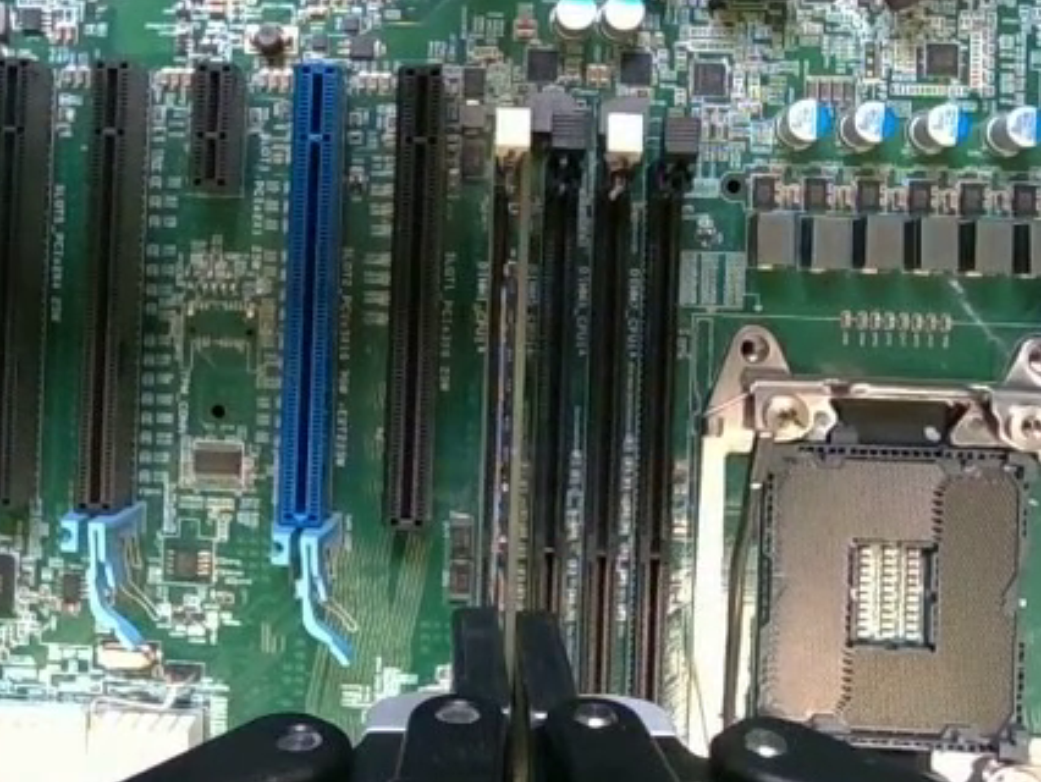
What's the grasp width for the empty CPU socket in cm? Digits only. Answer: 4.8
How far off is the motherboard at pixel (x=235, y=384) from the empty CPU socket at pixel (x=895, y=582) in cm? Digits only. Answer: 13.8
